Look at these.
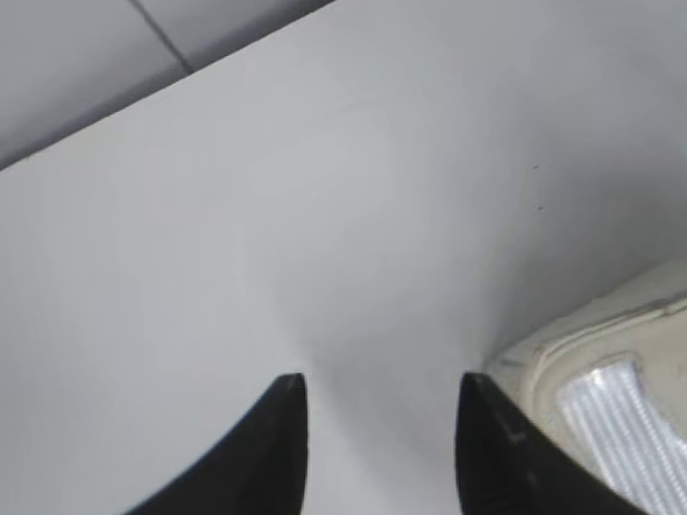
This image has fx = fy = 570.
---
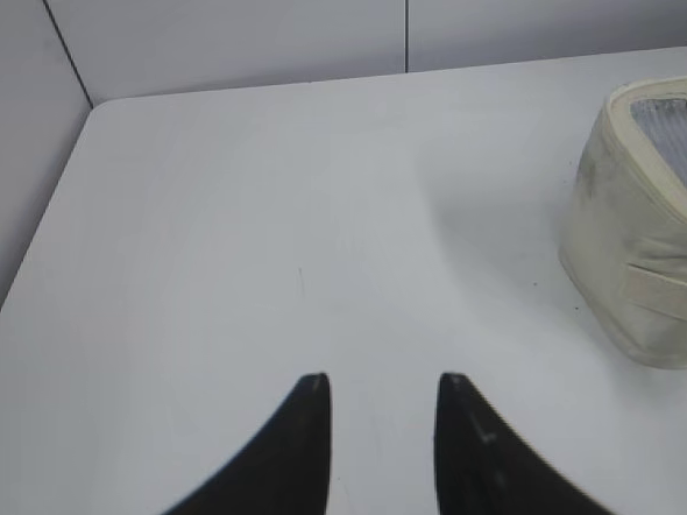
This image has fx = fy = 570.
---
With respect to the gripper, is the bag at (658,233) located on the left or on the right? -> right
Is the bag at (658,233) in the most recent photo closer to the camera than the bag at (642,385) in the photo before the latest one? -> No
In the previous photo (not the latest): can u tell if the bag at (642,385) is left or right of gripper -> right
